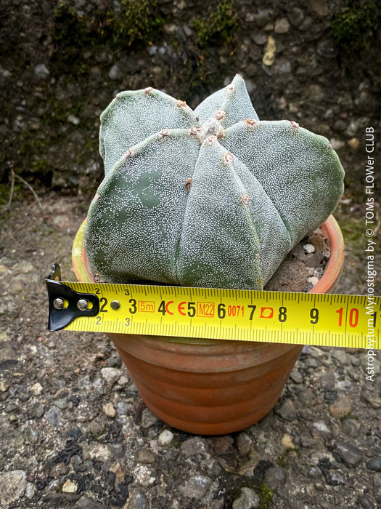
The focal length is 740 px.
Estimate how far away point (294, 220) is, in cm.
25.2
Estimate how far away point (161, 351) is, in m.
0.25
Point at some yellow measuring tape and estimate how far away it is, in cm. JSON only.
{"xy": [217, 313], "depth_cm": 24.3}
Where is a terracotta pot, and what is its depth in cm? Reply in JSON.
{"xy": [212, 364], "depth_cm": 25.0}
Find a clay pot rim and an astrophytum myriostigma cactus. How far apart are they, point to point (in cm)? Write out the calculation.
Clay pot rim: pixel (320, 287), depth ~ 25.6 cm
Astrophytum myriostigma cactus: pixel (205, 191), depth ~ 23.4 cm
Gap across the image ~ 5.1 cm
Depth gap = 25.6 - 23.4 = 2.2 cm
Total distance = sqrt(gap across the image**2 + depth gap**2) = sqrt(5.1**2 + 2.2**2) = 5.6 cm
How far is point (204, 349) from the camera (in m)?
0.25
